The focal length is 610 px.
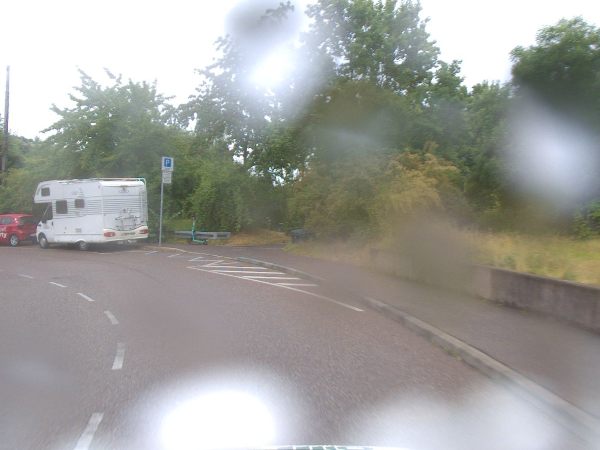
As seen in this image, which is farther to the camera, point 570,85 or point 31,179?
point 31,179

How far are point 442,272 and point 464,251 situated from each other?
576 mm

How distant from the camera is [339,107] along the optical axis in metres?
23.8

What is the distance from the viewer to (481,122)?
28086 millimetres

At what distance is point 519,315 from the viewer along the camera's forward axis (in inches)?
340

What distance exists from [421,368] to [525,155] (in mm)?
22653

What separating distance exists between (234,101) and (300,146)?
6.86m

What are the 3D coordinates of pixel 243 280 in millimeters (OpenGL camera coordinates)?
(-1362, -1289, -14682)

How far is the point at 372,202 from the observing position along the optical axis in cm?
1863

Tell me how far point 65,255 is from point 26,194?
10413 millimetres

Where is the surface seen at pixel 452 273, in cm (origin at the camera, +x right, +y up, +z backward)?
(293, -90, -1169)

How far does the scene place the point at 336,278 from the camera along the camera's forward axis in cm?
1372

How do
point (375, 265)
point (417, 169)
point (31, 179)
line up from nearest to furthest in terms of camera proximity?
1. point (375, 265)
2. point (417, 169)
3. point (31, 179)

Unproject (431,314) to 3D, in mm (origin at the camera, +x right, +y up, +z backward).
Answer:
(1890, -1226, -8700)

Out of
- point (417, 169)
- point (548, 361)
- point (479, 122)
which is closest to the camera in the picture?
point (548, 361)

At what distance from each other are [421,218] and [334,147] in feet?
23.3

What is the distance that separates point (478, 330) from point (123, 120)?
2713 cm

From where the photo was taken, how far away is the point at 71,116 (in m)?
31.3

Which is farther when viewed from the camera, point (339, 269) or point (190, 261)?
point (190, 261)

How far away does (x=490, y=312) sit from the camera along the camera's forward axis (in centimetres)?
906

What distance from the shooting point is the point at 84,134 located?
32.0 meters

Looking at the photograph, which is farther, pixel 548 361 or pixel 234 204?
pixel 234 204

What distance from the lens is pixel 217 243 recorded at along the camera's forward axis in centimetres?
2650
